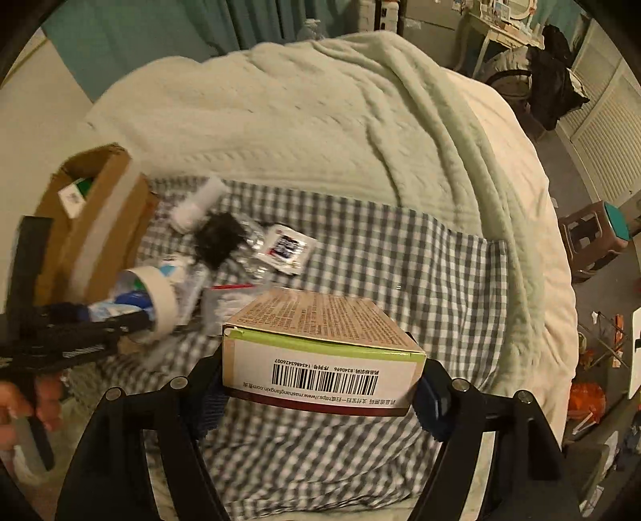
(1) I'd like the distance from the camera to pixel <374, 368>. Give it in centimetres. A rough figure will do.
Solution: Around 8 centimetres.
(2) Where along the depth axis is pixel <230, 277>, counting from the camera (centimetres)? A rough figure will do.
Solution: Around 31 centimetres.
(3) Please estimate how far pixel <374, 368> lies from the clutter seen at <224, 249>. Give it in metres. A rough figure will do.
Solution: Around 0.28 metres.
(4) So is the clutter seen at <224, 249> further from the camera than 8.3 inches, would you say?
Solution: Yes.
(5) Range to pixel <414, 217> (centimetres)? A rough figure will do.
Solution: Around 31 centimetres.
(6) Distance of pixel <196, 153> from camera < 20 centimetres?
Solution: No.
